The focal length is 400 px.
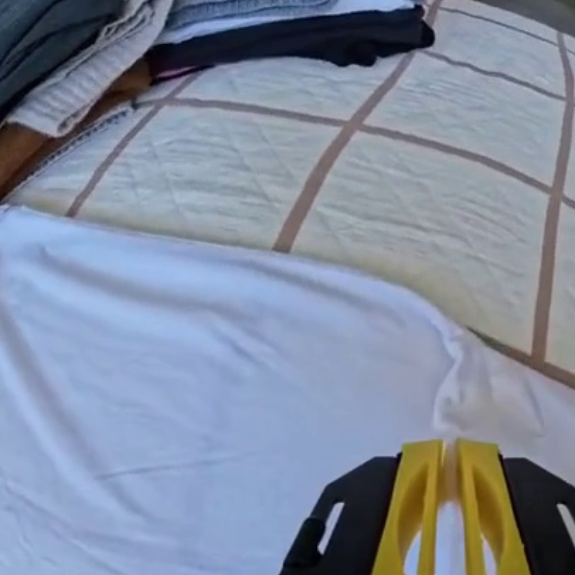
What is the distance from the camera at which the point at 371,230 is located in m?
0.305

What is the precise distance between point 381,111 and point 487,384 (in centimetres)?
29.0

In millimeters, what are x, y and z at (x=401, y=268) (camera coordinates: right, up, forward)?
(79, 16, 285)

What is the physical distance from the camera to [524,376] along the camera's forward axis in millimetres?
230

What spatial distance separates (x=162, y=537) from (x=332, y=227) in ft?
0.777

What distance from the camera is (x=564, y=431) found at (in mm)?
209

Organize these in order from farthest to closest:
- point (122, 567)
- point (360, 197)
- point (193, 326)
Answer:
point (360, 197) > point (193, 326) > point (122, 567)

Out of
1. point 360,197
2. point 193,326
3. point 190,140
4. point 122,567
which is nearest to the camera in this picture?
point 122,567

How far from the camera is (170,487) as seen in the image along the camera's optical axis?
21.8 centimetres

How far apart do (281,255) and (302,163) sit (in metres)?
0.103

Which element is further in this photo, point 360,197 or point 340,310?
point 360,197

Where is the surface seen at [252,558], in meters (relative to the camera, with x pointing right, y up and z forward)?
(-0.029, -0.144, 0.191)

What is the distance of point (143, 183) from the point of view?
356mm

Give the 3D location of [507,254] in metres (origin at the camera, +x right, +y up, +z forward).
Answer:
(0.168, 0.036, 0.290)

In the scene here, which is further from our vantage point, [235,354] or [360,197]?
[360,197]

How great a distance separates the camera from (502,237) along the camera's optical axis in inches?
11.77

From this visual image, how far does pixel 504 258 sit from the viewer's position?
0.288 meters

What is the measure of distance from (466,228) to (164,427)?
26.0cm

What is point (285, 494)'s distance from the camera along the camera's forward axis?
0.682 ft

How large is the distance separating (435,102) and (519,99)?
10.8 cm

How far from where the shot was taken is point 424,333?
25.4 cm

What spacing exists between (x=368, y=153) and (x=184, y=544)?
328 mm

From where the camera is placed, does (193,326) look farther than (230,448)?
Yes
